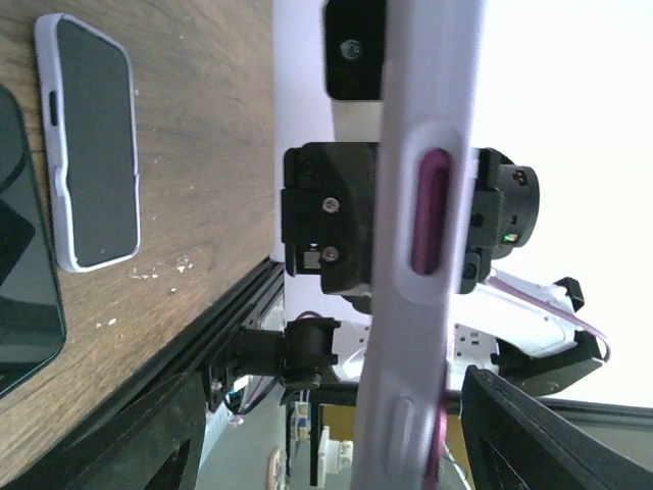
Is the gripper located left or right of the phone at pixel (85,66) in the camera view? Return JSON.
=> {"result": "right"}
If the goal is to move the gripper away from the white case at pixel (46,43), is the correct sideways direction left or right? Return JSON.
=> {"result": "right"}
